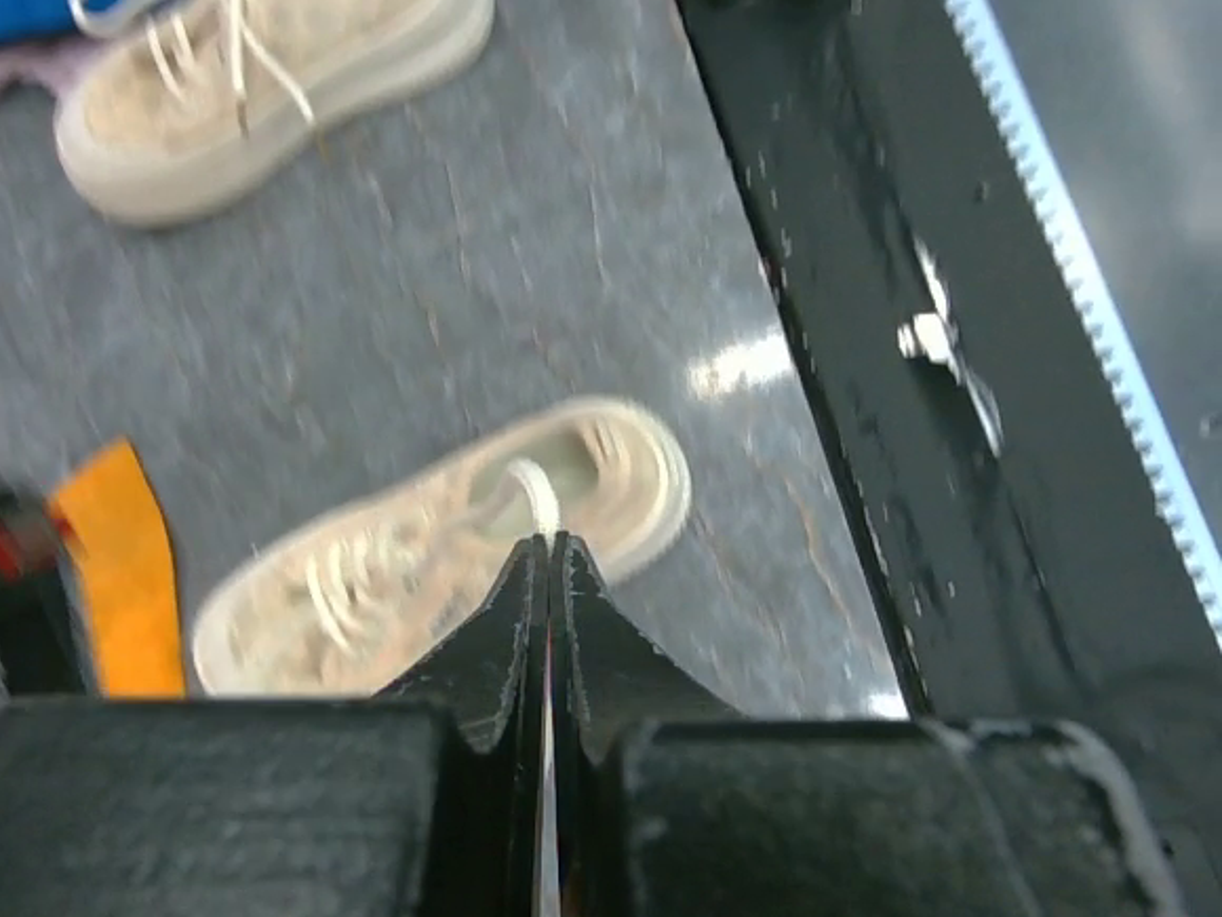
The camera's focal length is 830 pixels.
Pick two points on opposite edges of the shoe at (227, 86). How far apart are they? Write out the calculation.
Actual size ≈ 19.0 cm
Edges: (79, 86), (435, 86)
Size in the image = 435 − 79 = 356 px
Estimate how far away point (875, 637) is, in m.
0.365
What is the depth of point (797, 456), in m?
0.381
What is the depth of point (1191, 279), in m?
0.349
